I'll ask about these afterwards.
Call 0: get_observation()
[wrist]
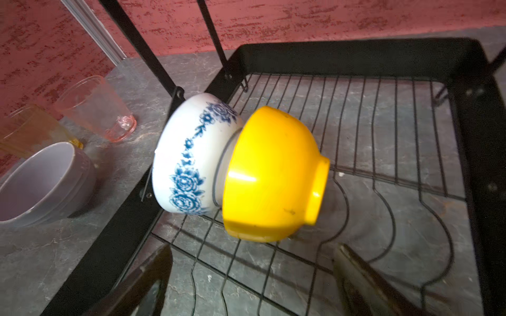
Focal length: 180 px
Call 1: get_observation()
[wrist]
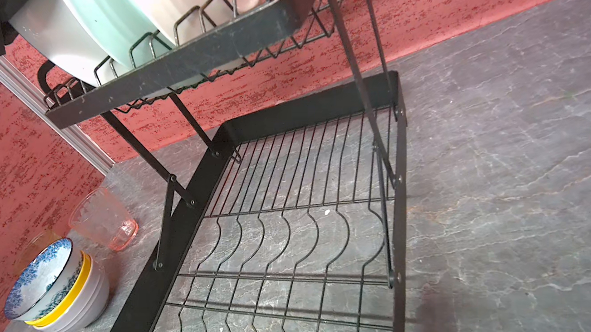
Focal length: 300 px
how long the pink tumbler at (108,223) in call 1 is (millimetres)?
114 mm.
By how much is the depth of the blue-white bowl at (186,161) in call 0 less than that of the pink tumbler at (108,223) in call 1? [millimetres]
394 mm.
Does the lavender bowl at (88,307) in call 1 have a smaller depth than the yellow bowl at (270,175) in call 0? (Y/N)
N.
